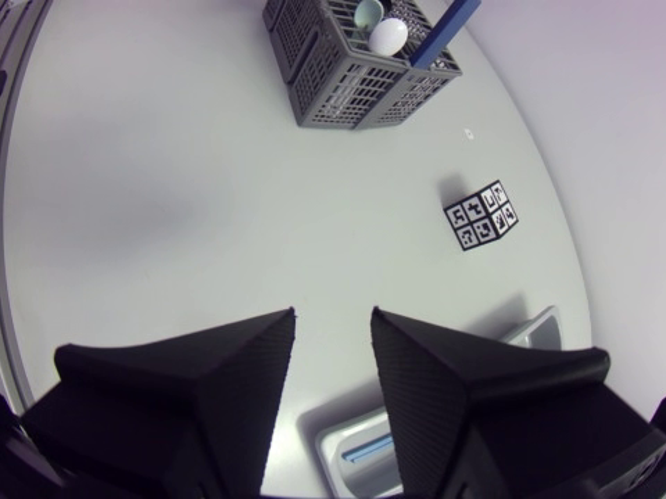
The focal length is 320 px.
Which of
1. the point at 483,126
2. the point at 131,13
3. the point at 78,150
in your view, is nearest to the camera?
the point at 78,150

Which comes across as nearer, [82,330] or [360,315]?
[82,330]

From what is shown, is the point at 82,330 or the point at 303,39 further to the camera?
the point at 303,39

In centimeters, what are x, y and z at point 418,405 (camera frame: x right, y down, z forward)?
(2.0, 3.7, 6.6)

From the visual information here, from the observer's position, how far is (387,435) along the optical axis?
0.267 meters

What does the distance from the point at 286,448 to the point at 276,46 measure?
0.421m

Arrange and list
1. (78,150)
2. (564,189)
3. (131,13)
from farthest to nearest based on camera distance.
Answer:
(564,189)
(131,13)
(78,150)

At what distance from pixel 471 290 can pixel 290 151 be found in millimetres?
267

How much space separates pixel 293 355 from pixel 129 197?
195 millimetres

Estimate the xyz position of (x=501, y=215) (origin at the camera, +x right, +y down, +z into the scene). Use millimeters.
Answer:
(198, -38, 331)

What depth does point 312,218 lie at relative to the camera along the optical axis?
11.64 inches

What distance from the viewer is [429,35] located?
0.207 meters

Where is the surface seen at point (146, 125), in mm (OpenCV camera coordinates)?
(-177, -115, 244)

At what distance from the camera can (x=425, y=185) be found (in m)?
0.371

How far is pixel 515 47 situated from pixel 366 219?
24.25 inches

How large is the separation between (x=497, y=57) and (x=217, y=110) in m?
0.675

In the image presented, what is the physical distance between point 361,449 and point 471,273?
245 millimetres

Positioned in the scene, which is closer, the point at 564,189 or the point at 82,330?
the point at 82,330

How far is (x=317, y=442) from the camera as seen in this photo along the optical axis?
0.720 feet

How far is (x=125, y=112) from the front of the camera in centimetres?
23.6

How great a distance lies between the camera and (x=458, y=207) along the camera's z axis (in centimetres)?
35.2

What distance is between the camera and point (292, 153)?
302 millimetres

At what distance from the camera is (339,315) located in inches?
11.14
